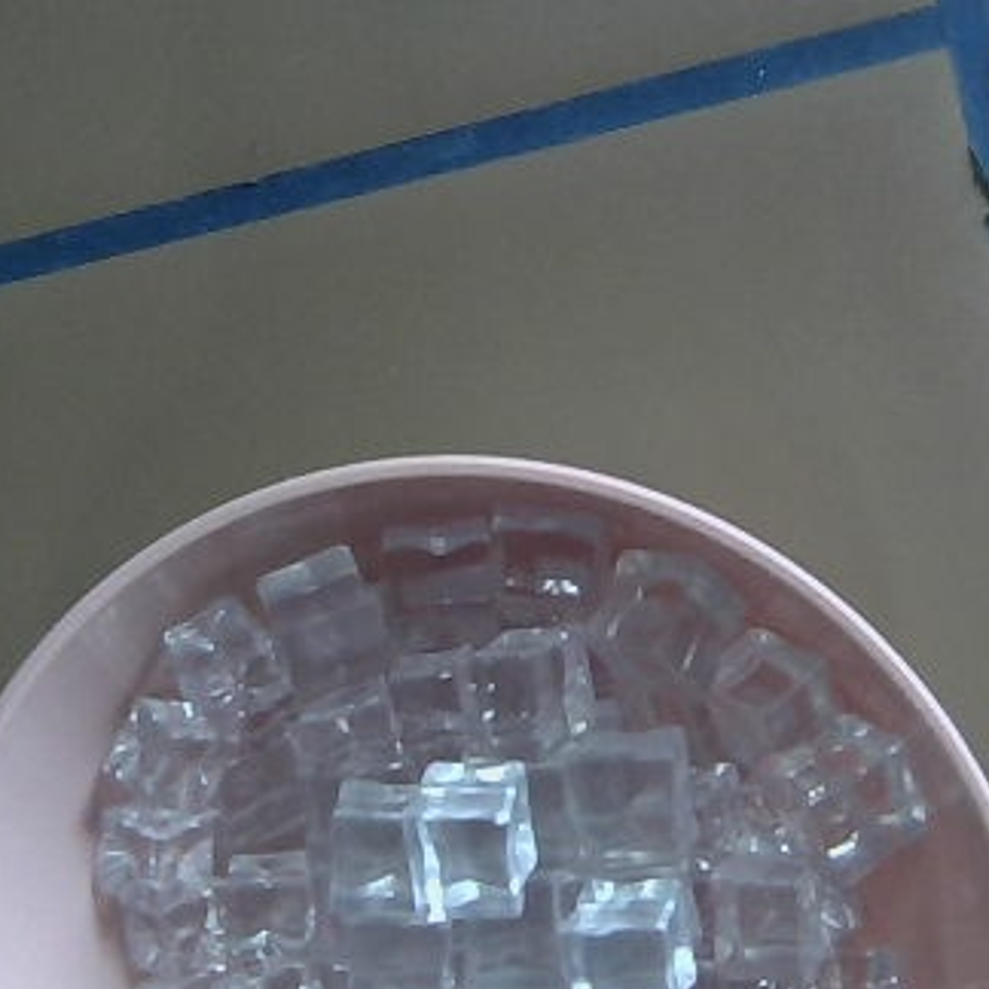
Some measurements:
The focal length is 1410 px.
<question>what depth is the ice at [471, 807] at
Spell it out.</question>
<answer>two hundred eighty-seven millimetres</answer>
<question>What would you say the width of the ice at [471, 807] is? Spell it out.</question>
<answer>twenty-four millimetres</answer>
